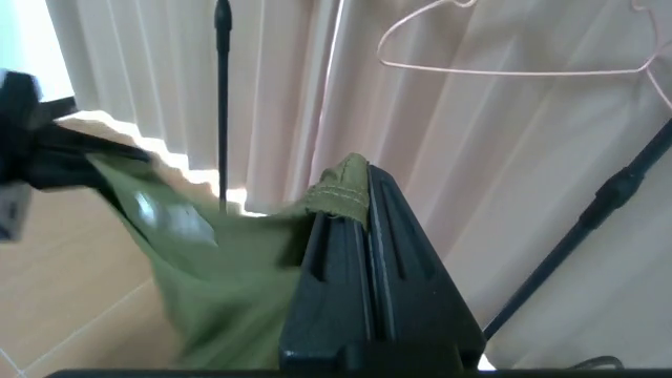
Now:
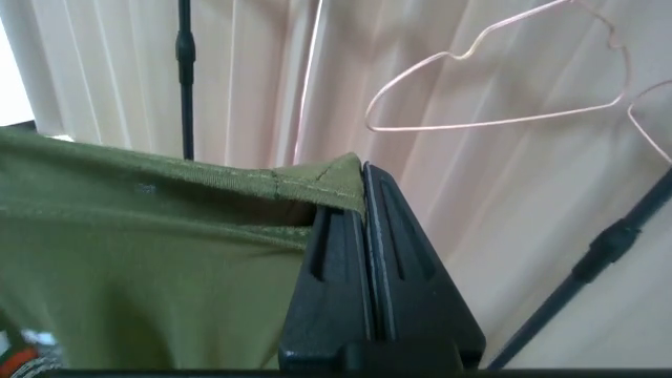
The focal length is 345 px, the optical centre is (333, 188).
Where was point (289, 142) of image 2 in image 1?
[314, 109]
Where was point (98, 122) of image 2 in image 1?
[134, 93]
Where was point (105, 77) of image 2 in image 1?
[141, 49]
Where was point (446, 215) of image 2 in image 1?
[465, 180]
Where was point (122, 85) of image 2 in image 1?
[157, 57]
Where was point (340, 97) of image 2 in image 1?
[365, 64]
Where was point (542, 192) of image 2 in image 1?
[559, 156]
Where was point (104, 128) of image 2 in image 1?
[140, 99]
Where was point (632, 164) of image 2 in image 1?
[651, 126]
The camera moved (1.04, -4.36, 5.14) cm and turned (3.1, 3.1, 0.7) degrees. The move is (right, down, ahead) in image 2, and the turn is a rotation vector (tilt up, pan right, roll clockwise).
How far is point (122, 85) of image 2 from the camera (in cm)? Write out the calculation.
Same point in image 1: (157, 57)
Lens distortion: small
With the camera's turn undone = (157, 57) rotated by (-3.1, -3.1, -0.7) degrees = (135, 77)
Shift in x = 135 - 122 = 13 px
Pixels from centre = 135 - 333 = -198 px
Depth = (focal length * move right - pixels from centre * move ahead) / shift = (345 * 1.04 - (-198) * 5.14) / 13 = (358.8 - (-1017.72)) / 13 = 1376.52 / 13 = 105.9 cm
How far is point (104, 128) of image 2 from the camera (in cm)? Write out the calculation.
Same point in image 1: (140, 99)
Lens distortion: small
With the camera's turn undone = (140, 99) rotated by (-3.1, -3.1, -0.7) degrees = (116, 119)
Shift in x = 116 - 104 = 12 px
Pixels from centre = 116 - 333 = -217 px
Depth = (focal length * move right - pixels from centre * move ahead) / shift = (345 * 1.04 - (-217) * 5.14) / 12 = (358.8 - (-1115.38)) / 12 = 1474.18 / 12 = 122.8 cm
